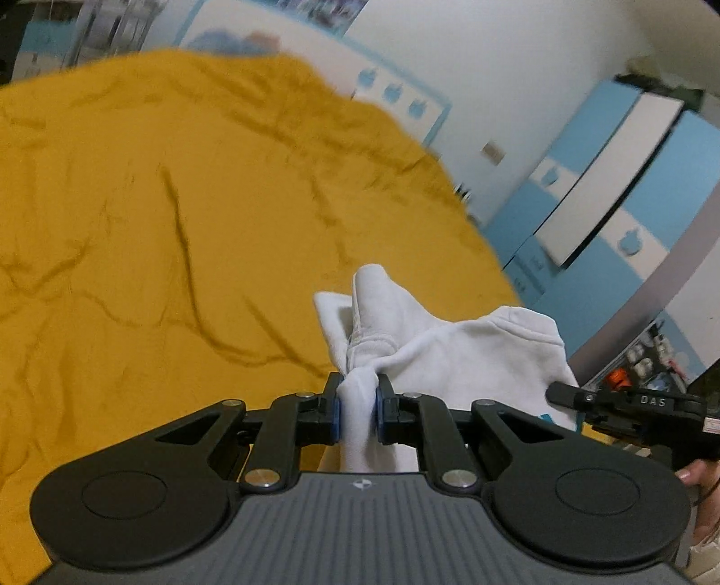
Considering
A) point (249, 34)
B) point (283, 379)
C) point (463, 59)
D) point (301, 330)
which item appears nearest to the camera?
point (283, 379)

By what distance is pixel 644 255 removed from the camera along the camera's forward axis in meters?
1.22

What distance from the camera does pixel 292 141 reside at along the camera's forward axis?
0.89m

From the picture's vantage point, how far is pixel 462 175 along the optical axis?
6.746 ft

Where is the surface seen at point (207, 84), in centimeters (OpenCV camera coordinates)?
(-51.3, -70.8, 84.0)

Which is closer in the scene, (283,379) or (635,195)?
(283,379)

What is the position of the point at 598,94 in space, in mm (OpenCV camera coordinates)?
(1649, -1445, 1569)

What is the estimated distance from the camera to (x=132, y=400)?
0.18 m

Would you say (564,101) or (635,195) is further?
(564,101)

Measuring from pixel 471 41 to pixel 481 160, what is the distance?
0.82 metres

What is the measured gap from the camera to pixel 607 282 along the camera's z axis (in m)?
1.41

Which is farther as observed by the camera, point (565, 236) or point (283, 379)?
point (565, 236)

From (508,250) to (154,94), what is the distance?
7.063 feet

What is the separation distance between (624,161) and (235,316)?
2.11m

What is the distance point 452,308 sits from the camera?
58.2 centimetres

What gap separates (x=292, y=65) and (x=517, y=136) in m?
1.55

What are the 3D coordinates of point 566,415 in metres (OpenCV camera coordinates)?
(0.170, 0.097, 0.231)

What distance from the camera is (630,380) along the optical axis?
139.8 cm

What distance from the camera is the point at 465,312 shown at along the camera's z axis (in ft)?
1.97

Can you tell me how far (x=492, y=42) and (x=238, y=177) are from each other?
1.94 meters

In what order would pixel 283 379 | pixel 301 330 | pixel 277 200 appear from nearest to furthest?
pixel 283 379 → pixel 301 330 → pixel 277 200

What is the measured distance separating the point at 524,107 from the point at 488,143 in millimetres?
385

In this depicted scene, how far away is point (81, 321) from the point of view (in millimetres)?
189
